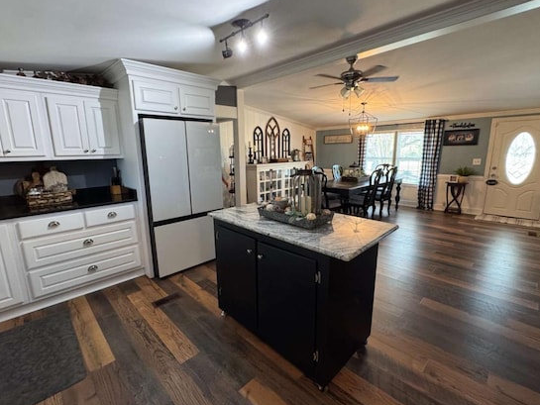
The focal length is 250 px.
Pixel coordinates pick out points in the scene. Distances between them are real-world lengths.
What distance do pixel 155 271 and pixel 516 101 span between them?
20.6 ft

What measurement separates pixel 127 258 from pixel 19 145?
145 cm

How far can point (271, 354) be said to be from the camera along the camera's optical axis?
183cm

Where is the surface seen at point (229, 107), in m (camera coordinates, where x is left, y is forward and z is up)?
(0.56, 3.40, 1.29)

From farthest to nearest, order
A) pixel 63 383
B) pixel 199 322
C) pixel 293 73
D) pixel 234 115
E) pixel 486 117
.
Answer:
pixel 486 117, pixel 234 115, pixel 293 73, pixel 199 322, pixel 63 383

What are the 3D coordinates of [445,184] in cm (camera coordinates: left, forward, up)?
(-395, 587, 41)

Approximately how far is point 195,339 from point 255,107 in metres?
4.71

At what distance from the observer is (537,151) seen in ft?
16.1

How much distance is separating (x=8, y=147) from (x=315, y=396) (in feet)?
10.4

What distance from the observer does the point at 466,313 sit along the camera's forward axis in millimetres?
2309

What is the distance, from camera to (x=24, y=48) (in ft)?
6.41

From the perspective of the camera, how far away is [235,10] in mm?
1691

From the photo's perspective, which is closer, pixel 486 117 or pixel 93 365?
pixel 93 365

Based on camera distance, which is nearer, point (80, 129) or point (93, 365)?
point (93, 365)

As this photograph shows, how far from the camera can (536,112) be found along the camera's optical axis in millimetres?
4825

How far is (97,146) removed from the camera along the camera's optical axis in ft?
8.68

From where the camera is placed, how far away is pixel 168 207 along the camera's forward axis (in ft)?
9.08

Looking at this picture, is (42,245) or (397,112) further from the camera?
(397,112)

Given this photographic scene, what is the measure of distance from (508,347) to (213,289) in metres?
2.46

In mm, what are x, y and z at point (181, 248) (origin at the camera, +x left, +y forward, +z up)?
(1045, 2946, -533)

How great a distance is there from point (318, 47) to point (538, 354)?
9.74ft

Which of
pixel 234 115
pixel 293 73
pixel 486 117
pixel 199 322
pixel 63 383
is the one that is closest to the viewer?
pixel 63 383

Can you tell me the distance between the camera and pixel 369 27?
6.73ft
